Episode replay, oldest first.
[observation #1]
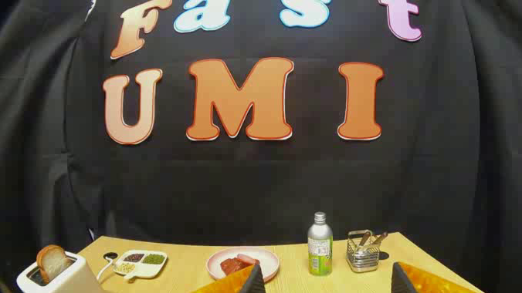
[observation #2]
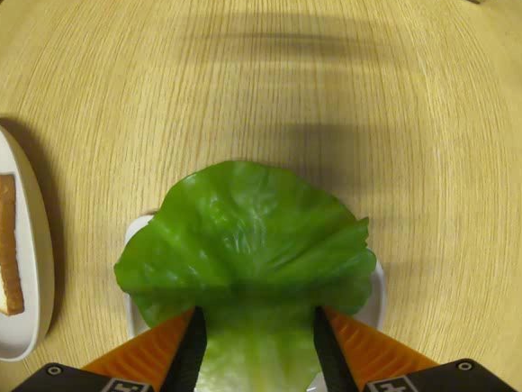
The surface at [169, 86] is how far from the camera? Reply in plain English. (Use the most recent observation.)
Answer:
Looks like 6.5 inches.
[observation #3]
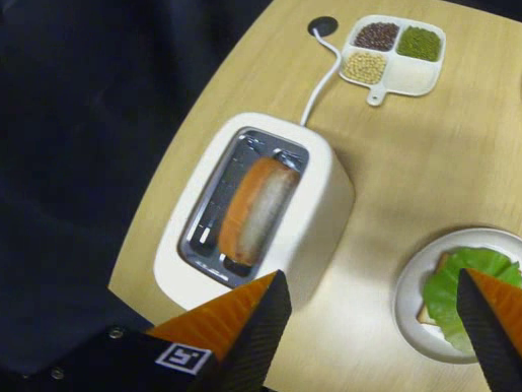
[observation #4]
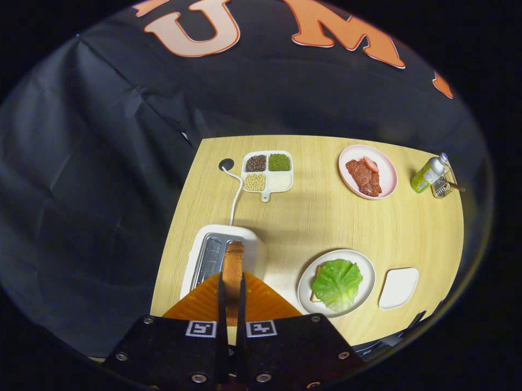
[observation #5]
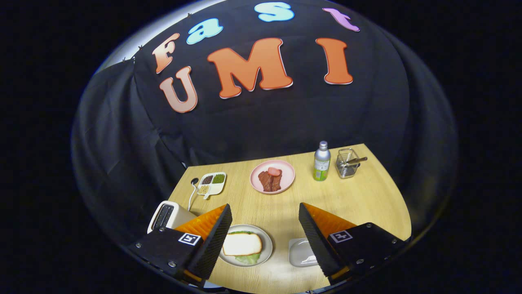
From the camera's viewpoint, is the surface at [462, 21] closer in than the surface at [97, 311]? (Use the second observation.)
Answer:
No
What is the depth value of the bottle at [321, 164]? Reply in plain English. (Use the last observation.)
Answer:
Maybe 17.9 inches.
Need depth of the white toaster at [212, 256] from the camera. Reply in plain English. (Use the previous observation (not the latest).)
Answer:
Maybe 11.7 inches.
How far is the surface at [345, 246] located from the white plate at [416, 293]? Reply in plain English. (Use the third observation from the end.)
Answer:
Roughly 4.3 inches.
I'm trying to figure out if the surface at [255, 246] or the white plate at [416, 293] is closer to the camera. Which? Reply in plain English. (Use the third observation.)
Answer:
It looks like the surface at [255, 246] is nearer.
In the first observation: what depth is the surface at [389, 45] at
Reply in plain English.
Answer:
30.7 inches, roughly.
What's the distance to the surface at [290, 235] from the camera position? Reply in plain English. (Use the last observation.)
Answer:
Estimated at 13.7 inches.
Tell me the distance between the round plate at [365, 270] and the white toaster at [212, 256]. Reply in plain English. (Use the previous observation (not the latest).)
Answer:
Approximately 14.5 inches.
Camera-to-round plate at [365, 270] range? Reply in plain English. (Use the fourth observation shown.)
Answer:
Depth: 13.8 inches.
